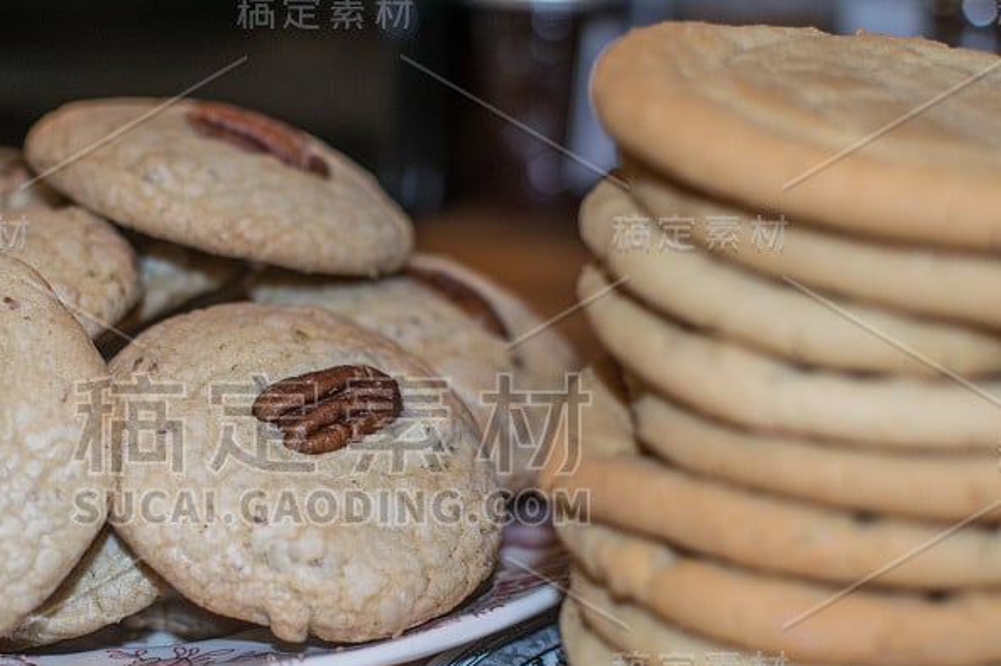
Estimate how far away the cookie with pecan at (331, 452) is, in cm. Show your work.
Endpoints: (111, 494), (504, 494)
Physical span ≈ 6.3 cm
Span in pixels = 504 - 111 = 393 px
Focal length ≈ 2700 px
Depth = focal length * physical span / span in pixels = 2700 * 6.3 / 393 = 43.3 cm
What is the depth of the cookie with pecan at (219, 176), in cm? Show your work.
Endpoints: (28, 132), (413, 243)
Physical span ≈ 7.2 cm
Span in pixels = sqrt((413 - 28)^2 + (243 - 132)^2) = 401 px
Depth = focal length * physical span / span in pixels = 2700 * 7.2 / 401 = 48.5 cm
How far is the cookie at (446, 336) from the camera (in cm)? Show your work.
Endpoints: (256, 278), (533, 485)
Physical span ≈ 6.5 cm
Span in pixels = sqrt((533 - 256)^2 + (485 - 278)^2) = 346 px
Depth = focal length * physical span / span in pixels = 2700 * 6.5 / 346 = 50.7 cm
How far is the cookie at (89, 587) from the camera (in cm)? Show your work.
Endpoints: (117, 536), (14, 647)
Physical span ≈ 2.4 cm
Span in pixels = sqrt((117 - 14)^2 + (647 - 536)^2) = 151 px
Depth = focal length * physical span / span in pixels = 2700 * 2.4 / 151 = 42.9 cm
